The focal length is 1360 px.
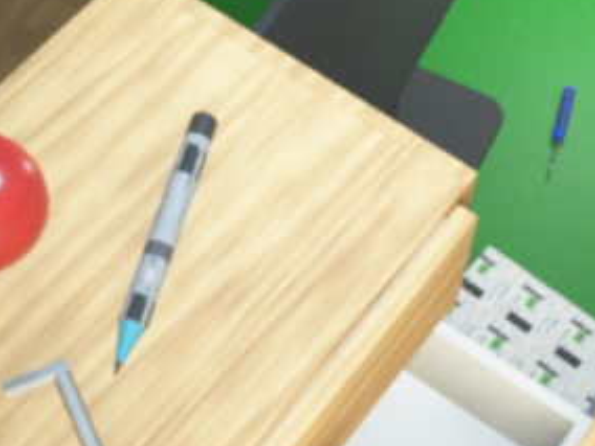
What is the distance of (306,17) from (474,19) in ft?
1.907

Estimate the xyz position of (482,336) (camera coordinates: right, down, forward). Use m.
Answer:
(0.166, 0.102, 1.216)

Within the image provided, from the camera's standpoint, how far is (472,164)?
1312 millimetres

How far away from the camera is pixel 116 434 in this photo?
1.998 ft

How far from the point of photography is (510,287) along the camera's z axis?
124.1cm

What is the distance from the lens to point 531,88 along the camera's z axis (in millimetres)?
1372

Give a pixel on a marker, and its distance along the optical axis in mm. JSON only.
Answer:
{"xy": [164, 235], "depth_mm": 645}

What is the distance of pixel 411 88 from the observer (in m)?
1.357

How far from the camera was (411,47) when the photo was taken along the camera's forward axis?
1.196 m

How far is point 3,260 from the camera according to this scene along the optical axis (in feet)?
2.035

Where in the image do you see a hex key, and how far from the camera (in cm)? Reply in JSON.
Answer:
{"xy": [78, 424], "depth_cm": 60.4}

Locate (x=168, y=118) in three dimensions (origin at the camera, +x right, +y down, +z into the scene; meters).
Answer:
(-0.064, -0.052, 0.696)

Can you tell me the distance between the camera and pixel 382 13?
1.047 m
